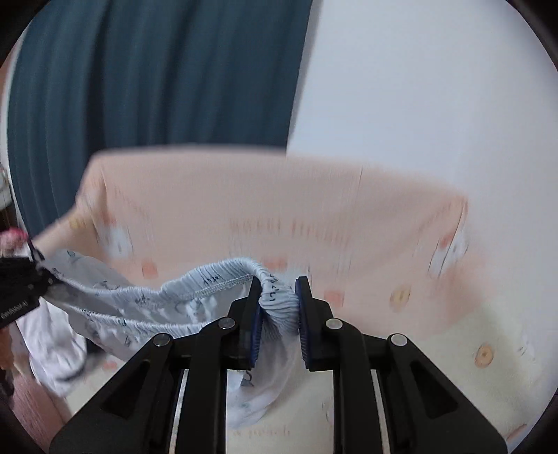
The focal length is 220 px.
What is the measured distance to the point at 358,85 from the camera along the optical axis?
0.496 metres

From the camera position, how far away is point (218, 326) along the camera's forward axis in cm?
7.9

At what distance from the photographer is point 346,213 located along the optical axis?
55.4cm

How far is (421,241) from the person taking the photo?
22.14 inches

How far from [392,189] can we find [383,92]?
31.0cm

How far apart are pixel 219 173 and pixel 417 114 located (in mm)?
641

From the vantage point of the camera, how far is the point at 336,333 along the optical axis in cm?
7.5

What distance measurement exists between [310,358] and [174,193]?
0.591 metres

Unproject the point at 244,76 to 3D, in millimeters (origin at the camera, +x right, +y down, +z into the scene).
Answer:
(-101, -467, 509)

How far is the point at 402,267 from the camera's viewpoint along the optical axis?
1.943 ft

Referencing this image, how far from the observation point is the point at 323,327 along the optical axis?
0.080 m

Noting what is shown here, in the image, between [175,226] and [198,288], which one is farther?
[175,226]

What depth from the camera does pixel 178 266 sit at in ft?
2.119

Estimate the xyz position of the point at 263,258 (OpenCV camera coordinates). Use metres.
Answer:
(-0.044, 0.073, 0.618)

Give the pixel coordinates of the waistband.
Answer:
(216,279)

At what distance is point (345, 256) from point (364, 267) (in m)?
0.078

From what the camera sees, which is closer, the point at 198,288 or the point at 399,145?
the point at 198,288
